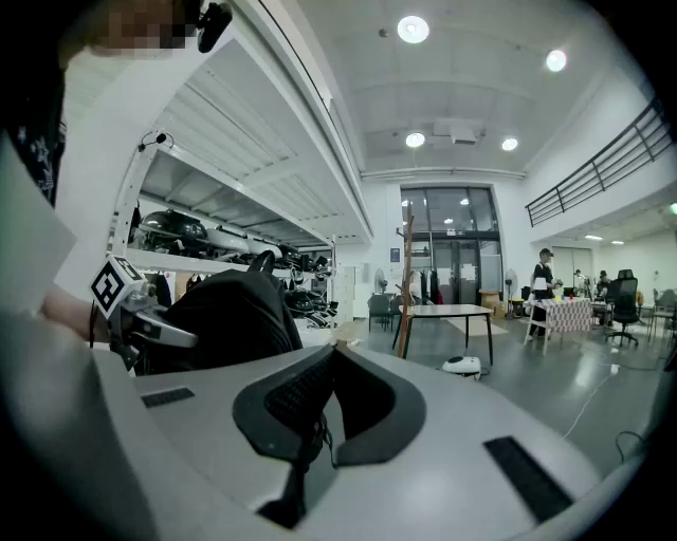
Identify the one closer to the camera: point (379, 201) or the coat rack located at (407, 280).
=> the coat rack located at (407, 280)
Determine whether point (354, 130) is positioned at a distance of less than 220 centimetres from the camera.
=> no
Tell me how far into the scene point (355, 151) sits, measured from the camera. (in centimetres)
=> 437.9 centimetres
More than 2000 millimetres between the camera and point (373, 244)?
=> yes
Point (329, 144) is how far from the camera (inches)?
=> 65.5 inches
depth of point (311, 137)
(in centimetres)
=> 129.1 centimetres
